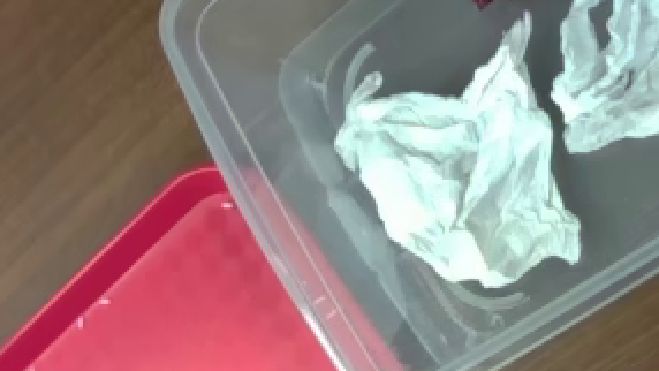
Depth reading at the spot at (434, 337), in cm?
around 35cm

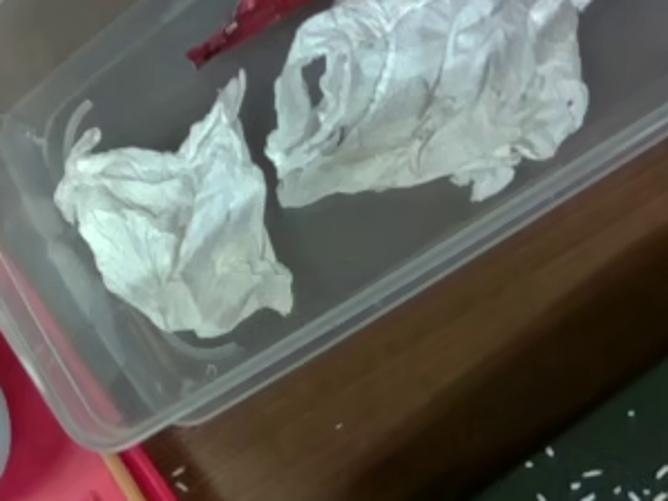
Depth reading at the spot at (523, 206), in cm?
around 24cm

